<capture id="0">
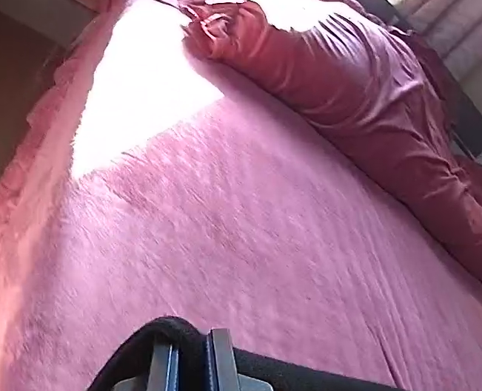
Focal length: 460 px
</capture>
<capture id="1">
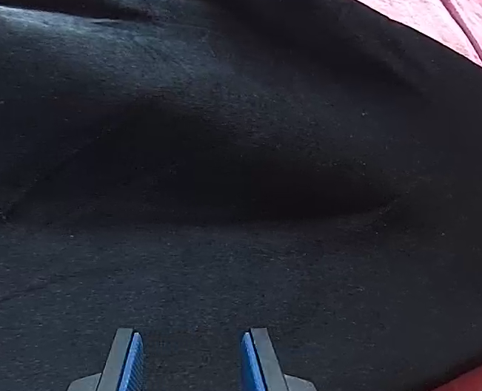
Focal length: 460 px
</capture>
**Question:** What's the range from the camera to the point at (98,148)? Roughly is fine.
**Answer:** 14 centimetres

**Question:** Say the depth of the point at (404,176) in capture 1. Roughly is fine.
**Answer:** 21 centimetres

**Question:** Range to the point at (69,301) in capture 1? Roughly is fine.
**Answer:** 12 centimetres

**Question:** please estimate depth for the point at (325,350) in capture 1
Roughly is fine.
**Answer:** 16 centimetres

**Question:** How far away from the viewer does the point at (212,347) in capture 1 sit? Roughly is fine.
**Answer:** 14 centimetres

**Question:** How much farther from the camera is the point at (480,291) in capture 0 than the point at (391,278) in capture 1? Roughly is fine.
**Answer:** 122 centimetres

